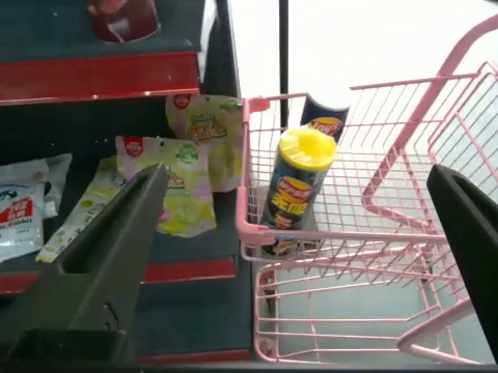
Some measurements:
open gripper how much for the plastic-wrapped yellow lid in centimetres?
I'd estimate 6.5 centimetres.
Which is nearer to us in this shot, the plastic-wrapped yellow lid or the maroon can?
The maroon can, by the look of it.
